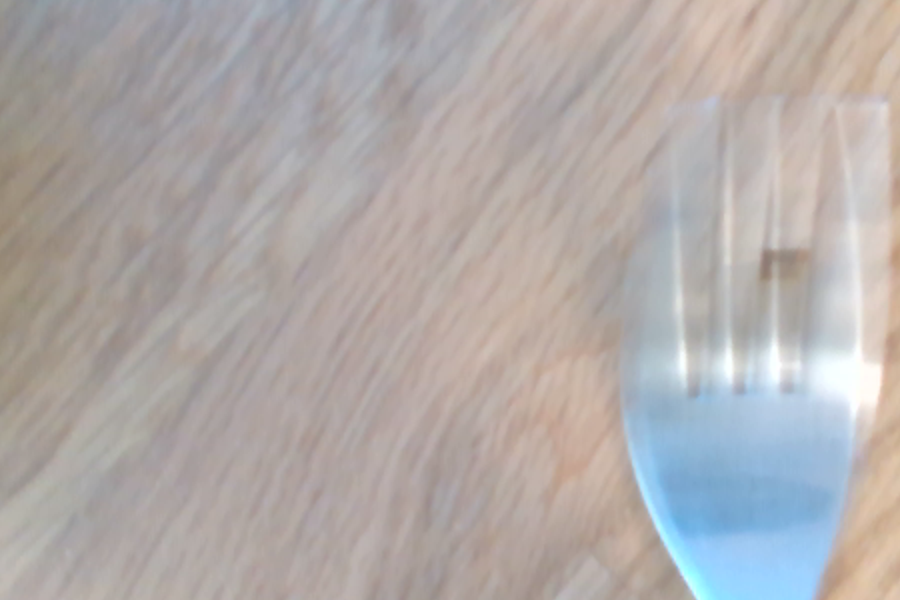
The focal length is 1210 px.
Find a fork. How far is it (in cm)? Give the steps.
Location: (763, 425)
Opposite edges: (622, 408), (869, 424)
Size in pixels = √((869 − 622)² + (424 − 408)²) = 248 px
Real size ≈ 3.0 cm
Distance from the camera = focal length × real size / size in pixels = 1210 × 3.0 / 248 = 14.6 cm
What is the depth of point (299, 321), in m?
0.15
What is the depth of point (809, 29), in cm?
15.0
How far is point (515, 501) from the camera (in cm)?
14.8
